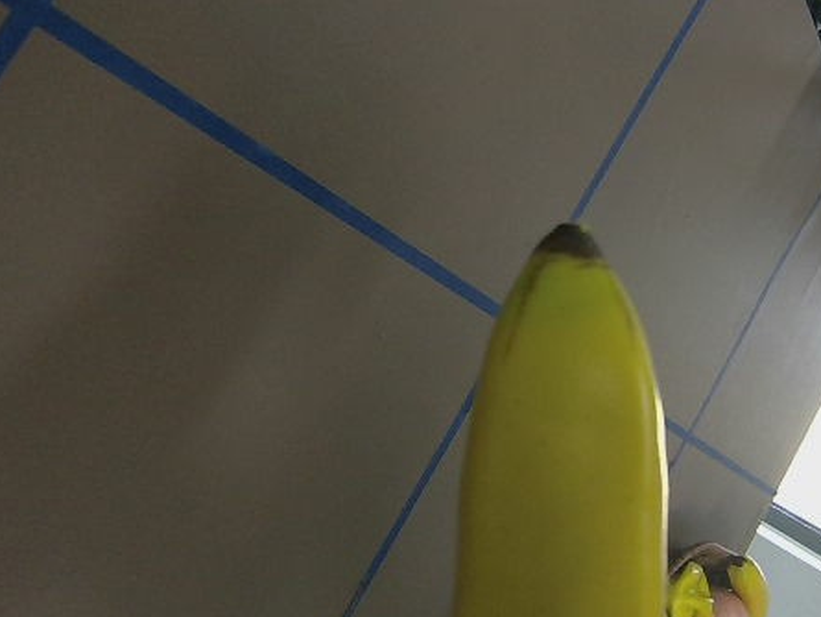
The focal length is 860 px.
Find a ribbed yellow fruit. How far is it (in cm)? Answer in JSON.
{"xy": [561, 521], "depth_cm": 12.6}
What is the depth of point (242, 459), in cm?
48.4
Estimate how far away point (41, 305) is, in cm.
37.2
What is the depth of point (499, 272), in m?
0.597
